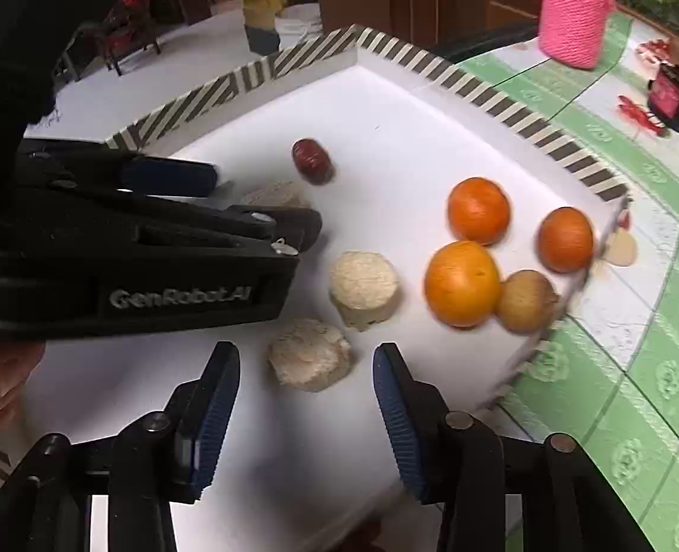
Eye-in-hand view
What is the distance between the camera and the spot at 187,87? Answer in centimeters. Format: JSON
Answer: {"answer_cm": 187.2}
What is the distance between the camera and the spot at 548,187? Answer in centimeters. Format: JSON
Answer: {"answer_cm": 18.9}
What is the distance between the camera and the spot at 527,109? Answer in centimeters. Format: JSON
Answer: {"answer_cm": 17.5}
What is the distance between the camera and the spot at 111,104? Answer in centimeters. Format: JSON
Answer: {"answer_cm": 193.0}
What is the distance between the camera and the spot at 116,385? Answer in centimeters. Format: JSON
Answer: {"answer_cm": 14.0}
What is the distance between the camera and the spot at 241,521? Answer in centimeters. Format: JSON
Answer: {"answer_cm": 11.3}
